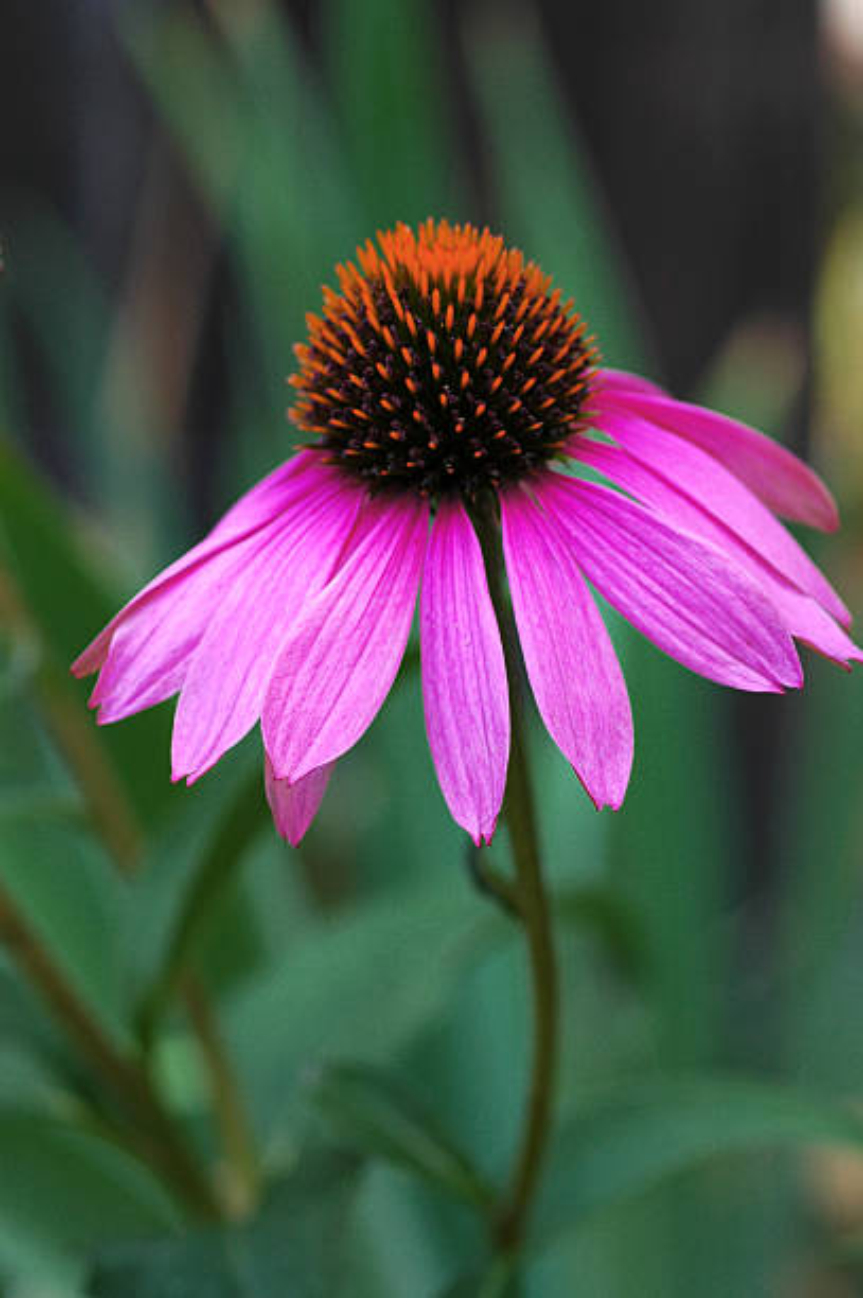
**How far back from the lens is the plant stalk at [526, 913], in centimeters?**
20.4 cm.

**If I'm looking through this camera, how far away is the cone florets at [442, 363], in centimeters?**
22.0 cm.

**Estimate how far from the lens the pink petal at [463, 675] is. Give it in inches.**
7.3 in.

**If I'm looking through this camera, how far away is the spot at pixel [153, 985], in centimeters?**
23.6 cm.

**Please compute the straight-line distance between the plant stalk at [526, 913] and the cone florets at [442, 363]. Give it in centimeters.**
6.4 cm.

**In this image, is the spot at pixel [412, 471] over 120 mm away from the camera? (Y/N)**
Y.

